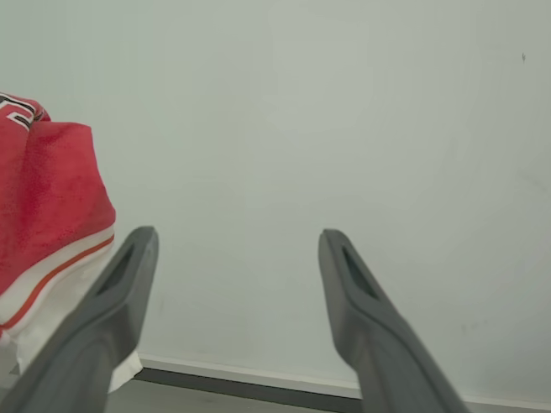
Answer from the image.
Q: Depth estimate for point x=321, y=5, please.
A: ~57.1cm
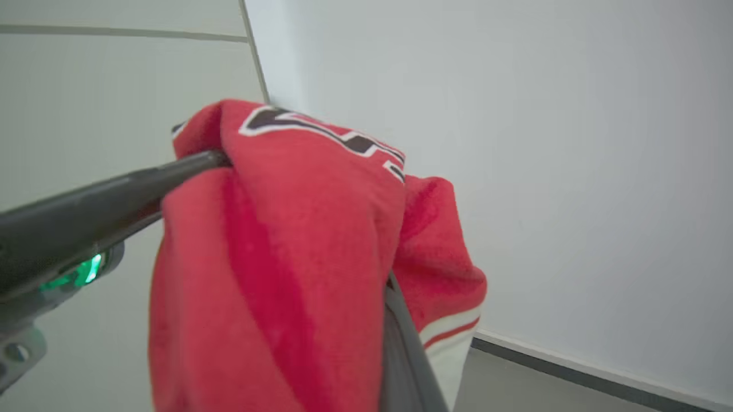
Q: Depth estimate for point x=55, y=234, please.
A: ~7.0cm
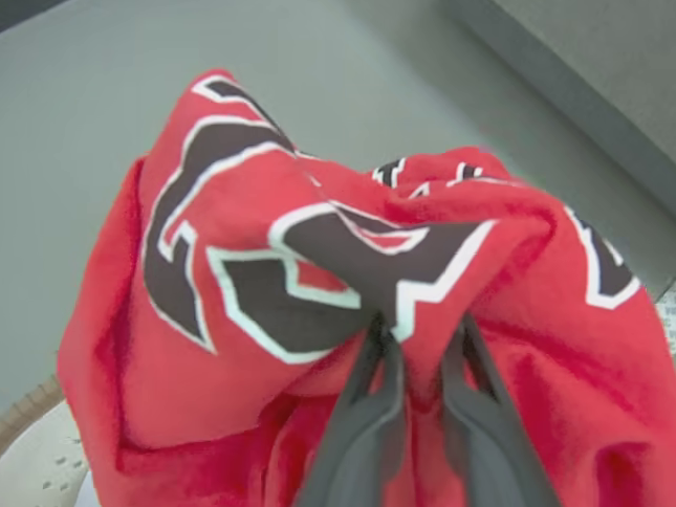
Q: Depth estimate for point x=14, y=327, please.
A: ~44.3cm
